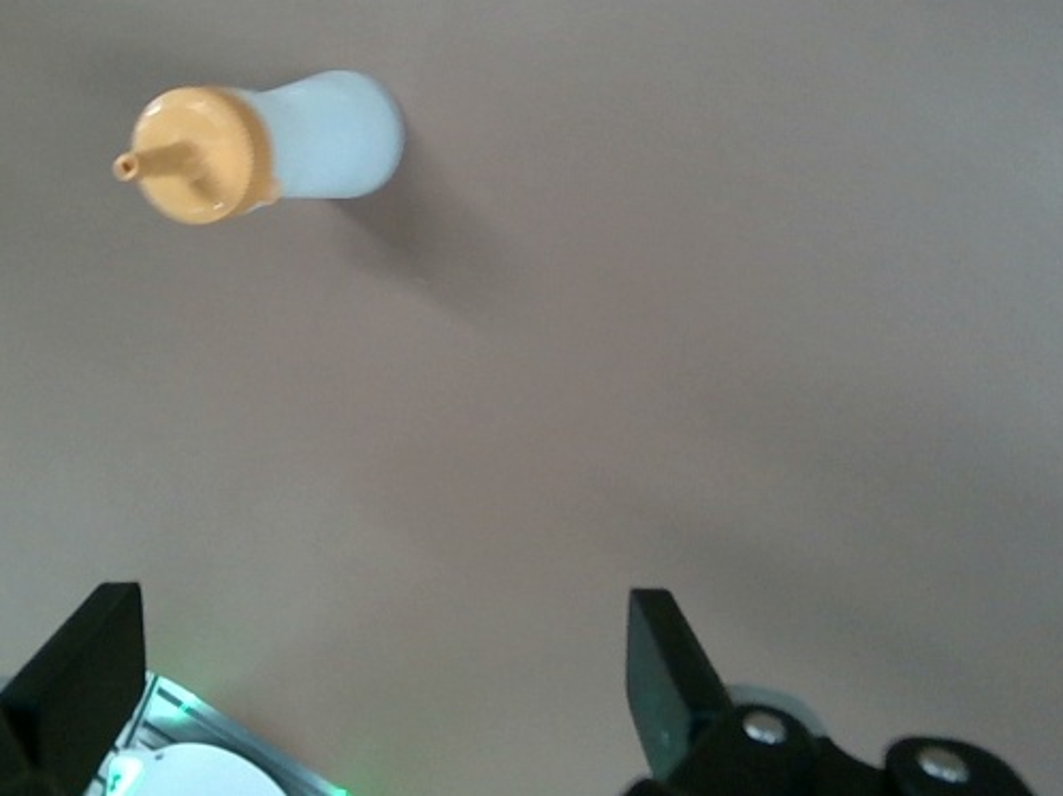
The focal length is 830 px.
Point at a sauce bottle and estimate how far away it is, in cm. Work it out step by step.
Pixel: (272, 152)
Endpoints: (250, 91), (267, 205)
Size in the image = √((267 − 250)² + (205 − 91)²) = 115 px
Actual size ≈ 4.7 cm
Depth = focal length × actual size / size in the image = 830 × 4.7 / 115 = 33.9 cm
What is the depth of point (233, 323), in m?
0.518
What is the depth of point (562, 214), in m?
0.446
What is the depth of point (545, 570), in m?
0.503
